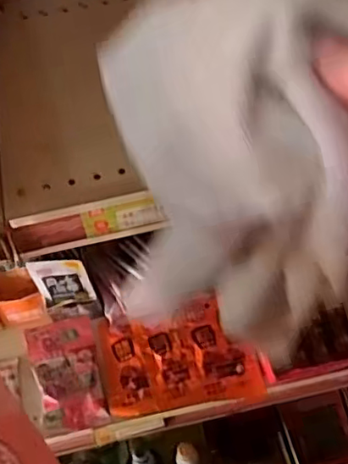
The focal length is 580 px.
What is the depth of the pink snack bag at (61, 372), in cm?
76.6
